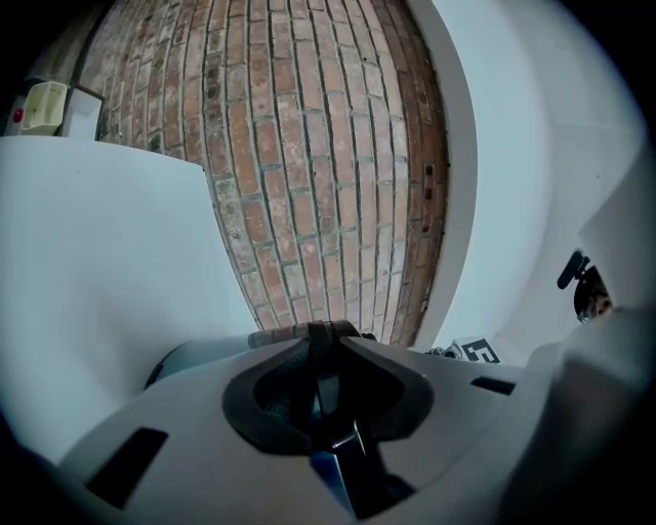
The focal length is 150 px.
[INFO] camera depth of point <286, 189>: 33.9 cm
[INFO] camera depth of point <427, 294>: 59.9 cm
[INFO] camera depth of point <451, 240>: 42.6 cm
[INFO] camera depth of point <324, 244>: 41.2 cm
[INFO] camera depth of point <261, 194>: 33.0 cm
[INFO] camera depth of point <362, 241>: 43.4 cm
